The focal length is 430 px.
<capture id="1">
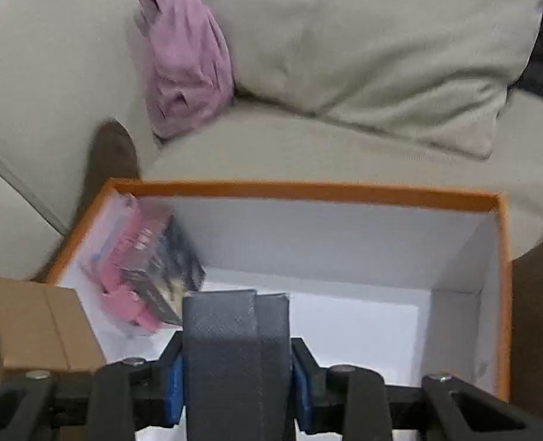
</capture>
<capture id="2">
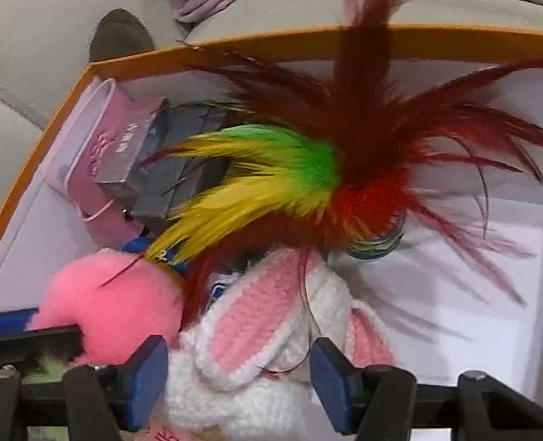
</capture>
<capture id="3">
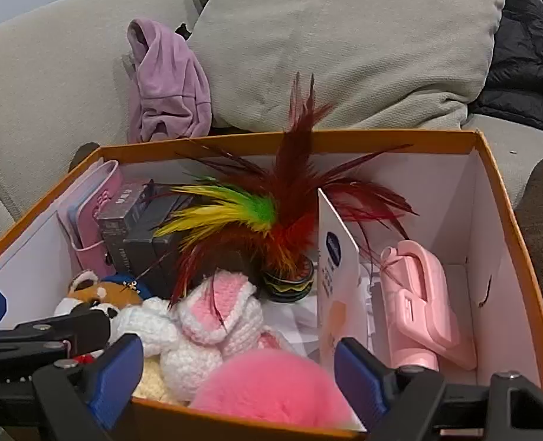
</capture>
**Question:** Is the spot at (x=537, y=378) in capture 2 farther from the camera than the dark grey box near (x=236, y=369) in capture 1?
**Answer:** Yes

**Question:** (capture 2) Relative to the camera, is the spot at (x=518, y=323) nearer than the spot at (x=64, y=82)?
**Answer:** Yes

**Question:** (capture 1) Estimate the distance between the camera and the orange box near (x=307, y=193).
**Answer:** Approx. 284 millimetres

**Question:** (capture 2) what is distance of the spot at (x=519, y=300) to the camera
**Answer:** Approx. 186 millimetres

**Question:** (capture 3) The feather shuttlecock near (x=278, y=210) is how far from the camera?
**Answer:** Approx. 283 millimetres

